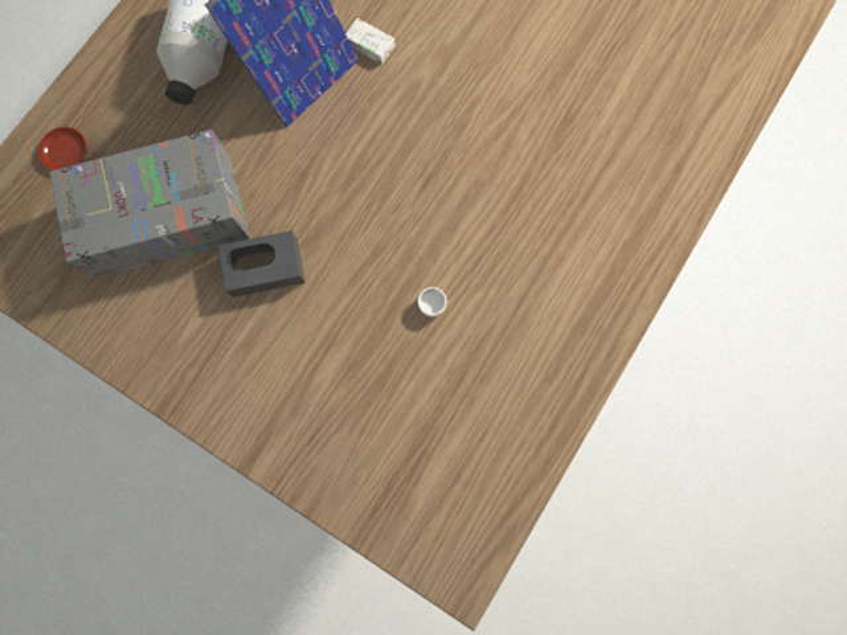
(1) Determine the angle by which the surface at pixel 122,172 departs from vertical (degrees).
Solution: 90
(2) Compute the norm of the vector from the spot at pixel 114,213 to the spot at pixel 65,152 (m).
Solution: 0.156
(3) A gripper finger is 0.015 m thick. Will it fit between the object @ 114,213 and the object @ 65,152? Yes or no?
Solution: Yes.
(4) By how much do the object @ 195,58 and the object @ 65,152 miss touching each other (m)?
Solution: 0.112
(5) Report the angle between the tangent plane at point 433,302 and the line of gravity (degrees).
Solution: 89
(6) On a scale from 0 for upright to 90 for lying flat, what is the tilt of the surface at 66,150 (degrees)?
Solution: 90
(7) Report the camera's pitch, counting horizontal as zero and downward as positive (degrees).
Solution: 79
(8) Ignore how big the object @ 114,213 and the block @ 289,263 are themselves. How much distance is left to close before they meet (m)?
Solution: 0.010
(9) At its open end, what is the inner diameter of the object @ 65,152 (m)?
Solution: 0.052
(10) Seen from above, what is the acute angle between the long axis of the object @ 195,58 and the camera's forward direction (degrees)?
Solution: 9
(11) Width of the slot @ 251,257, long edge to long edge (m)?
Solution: 0.027
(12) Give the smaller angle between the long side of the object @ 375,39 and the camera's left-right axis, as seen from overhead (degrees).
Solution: 32
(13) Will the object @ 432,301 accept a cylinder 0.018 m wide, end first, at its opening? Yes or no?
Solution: Yes.
